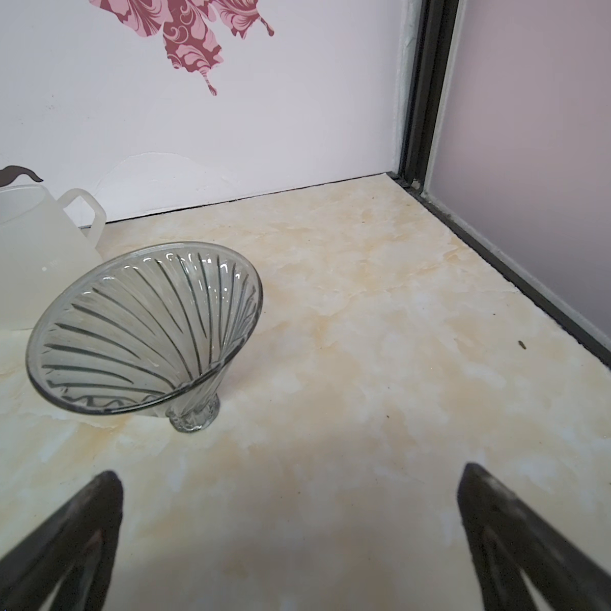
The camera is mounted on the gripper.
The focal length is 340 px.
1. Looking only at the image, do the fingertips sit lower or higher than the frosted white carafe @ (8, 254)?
lower
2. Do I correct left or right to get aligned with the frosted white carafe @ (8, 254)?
left
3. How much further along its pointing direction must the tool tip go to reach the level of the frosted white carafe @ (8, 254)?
roughly 17.7 cm
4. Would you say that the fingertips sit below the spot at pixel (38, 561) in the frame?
no
